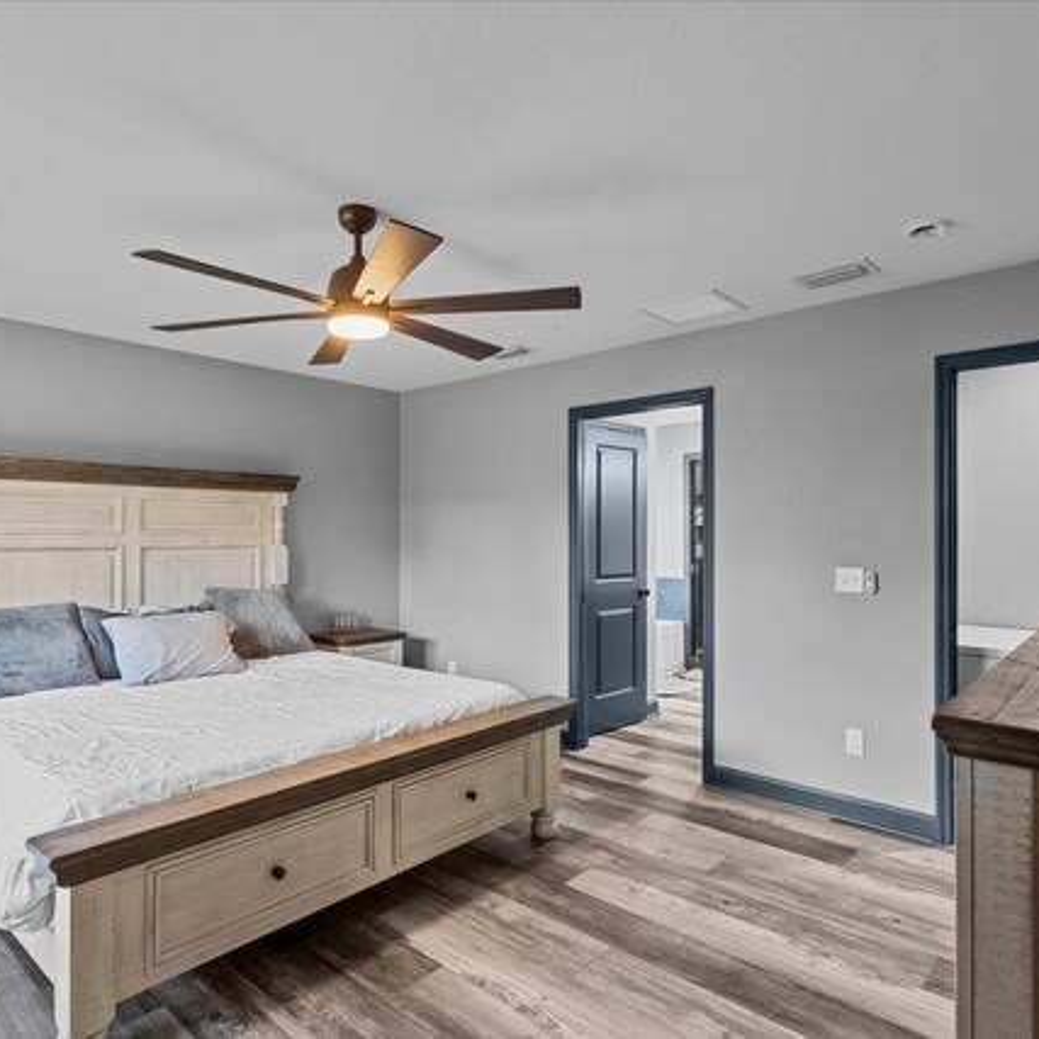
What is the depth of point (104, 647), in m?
3.764
